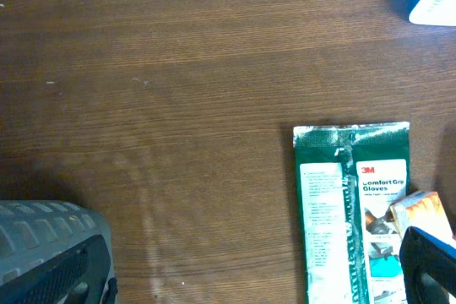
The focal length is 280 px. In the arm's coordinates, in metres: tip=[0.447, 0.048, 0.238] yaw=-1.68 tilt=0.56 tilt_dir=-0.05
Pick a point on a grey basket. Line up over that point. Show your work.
Grey basket: pixel (29, 229)
Going straight down, the gripper lands at: (254, 201)
Offset right in the picture ≈ -0.183 m
Offset up in the picture ≈ -0.017 m
Picture right, in the arm's axes = (cos(yaw), sin(yaw)) = (cos(-1.68), sin(-1.68)) = (-0.109, -0.994)
Picture up, in the arm's axes = (-sin(yaw), cos(yaw)) = (0.994, -0.109)
Move = offset right · picture right + offset up · picture up = -0.183 · (-0.109, -0.994) + (-0.017) · (0.994, -0.109) = (0.003, 0.184) m
New position = tip + move = (0.447, 0.048) + (0.003, 0.184) = (0.450, 0.232) m
Distance to move = √(0.003² + 0.184²) = 0.184 m
Lined up before the move (within 0.02 m)? 0.184 ≥ 0.02, so no
